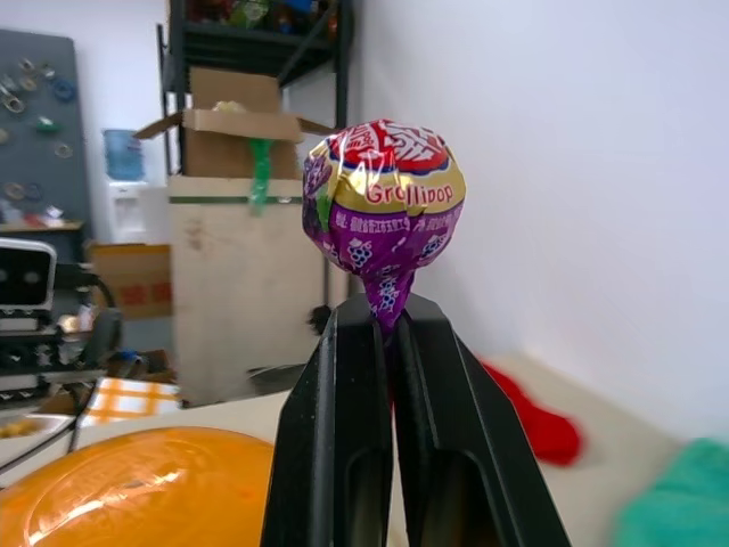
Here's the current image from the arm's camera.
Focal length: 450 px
Question: How far is the spot at pixel (197, 370) beyond the spot at pixel (332, 215) as seen from the camera, in centimetres?
Answer: 84.0cm

Question: Distance from camera to the spot at pixel (317, 184): does it exceed 20cm? Yes or no?
Answer: no

Question: Would you say the spot at pixel (319, 155) lies more than 6cm from where the camera is? Yes or no?
Answer: yes

Question: I want to know how far the spot at pixel (448, 372) is from the spot at pixel (332, 215). Answer in centimetres.
Answer: 3.2cm

Question: depth from camera for the spot at pixel (698, 481)
Answer in centimetres.
Answer: 42.1cm

Question: Looking at this photo, what's the depth of the spot at pixel (191, 309), in centimetres?
Answer: 89.4cm

Question: how about the spot at pixel (448, 372), is it farther than 5.2cm from the camera
Yes or no?
Answer: yes

